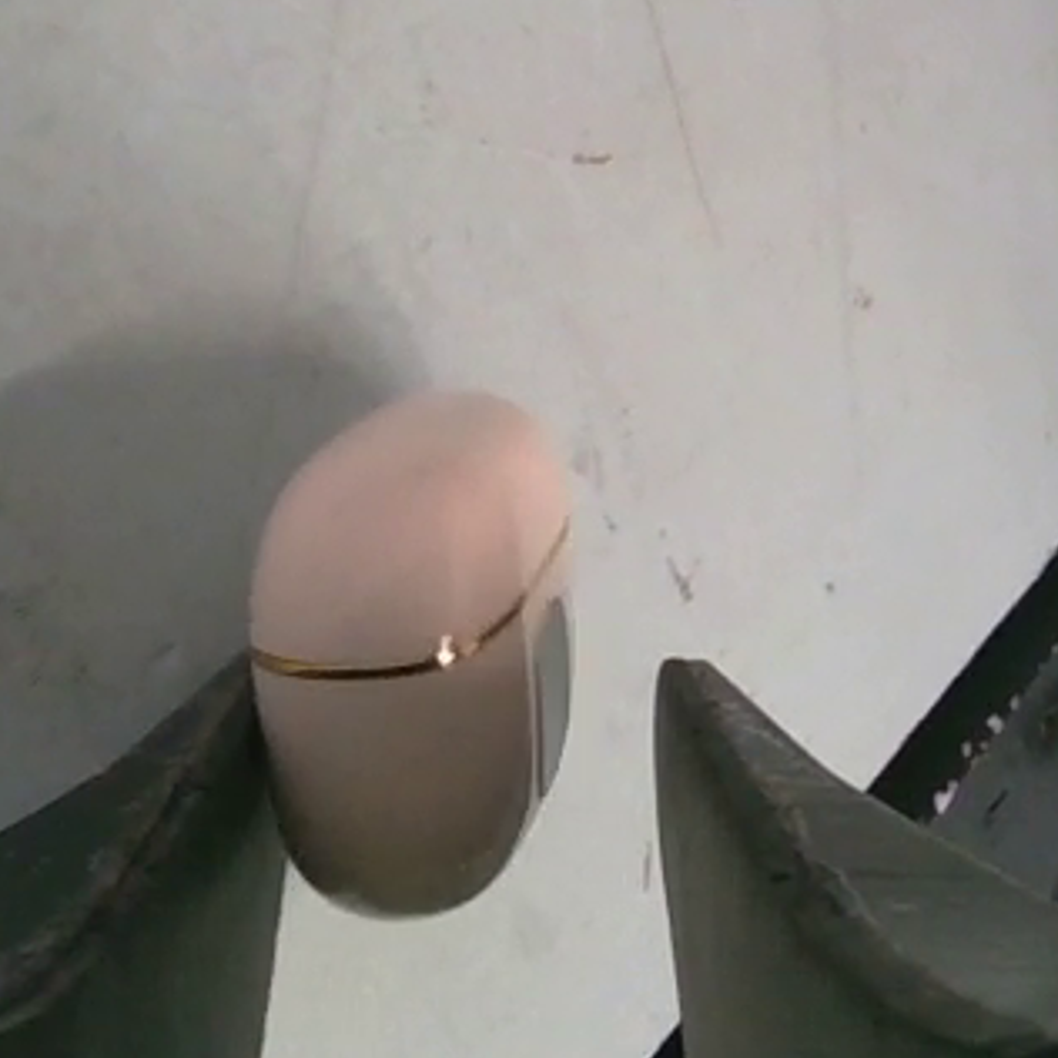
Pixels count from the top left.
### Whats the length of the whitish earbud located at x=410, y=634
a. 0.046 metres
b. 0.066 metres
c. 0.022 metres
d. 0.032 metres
a.

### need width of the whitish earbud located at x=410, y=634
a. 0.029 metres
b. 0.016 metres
a.

